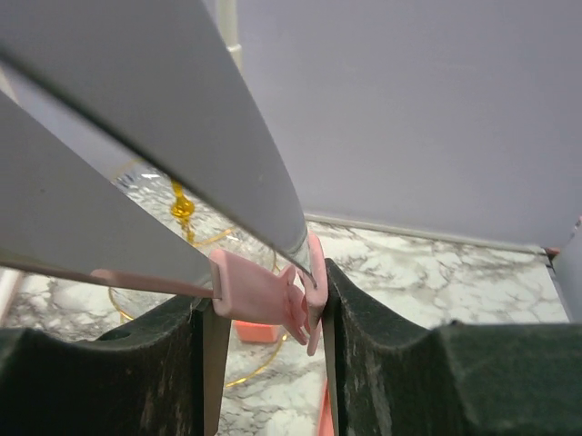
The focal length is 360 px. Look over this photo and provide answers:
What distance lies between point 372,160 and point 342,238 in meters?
0.152

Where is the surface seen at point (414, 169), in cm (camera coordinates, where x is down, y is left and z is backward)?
(-8.9, -20.9, -61.7)

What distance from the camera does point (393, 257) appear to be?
2.068 ft

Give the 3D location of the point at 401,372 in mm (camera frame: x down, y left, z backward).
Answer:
(20, -14, -46)

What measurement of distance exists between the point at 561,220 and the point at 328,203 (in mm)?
414

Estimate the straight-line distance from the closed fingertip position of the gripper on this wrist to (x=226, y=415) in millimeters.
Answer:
363

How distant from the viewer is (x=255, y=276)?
0.117 meters

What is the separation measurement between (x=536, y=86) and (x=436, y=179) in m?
0.195

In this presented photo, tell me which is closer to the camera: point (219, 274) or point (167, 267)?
point (167, 267)

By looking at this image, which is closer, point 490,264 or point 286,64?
point 286,64

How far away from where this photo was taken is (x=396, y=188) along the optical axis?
0.648 meters

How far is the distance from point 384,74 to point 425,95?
0.231ft

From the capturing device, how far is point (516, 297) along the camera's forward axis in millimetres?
570

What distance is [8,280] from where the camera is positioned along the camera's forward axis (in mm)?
542

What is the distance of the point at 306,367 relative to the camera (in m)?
0.478

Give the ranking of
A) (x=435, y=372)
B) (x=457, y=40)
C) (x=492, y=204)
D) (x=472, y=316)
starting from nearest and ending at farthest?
(x=435, y=372), (x=457, y=40), (x=472, y=316), (x=492, y=204)

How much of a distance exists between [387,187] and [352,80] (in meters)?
0.205

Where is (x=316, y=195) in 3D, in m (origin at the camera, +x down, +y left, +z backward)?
(-0.048, -0.043, -0.693)

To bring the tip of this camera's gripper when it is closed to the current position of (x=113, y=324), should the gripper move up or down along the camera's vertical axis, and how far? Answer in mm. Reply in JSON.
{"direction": "down", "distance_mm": 133}

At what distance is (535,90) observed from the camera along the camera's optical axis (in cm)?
50.0

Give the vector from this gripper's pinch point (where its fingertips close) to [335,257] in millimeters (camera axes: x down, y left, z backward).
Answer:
(45, -78, -478)

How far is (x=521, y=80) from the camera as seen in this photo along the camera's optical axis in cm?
49.6

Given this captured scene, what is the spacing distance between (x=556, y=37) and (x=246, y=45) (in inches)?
16.59

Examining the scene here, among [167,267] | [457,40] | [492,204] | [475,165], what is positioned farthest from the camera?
[492,204]

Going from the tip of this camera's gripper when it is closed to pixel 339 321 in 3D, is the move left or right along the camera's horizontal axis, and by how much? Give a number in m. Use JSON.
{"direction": "right", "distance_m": 0.017}

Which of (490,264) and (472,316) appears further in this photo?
(490,264)

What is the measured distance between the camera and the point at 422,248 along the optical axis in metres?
0.648
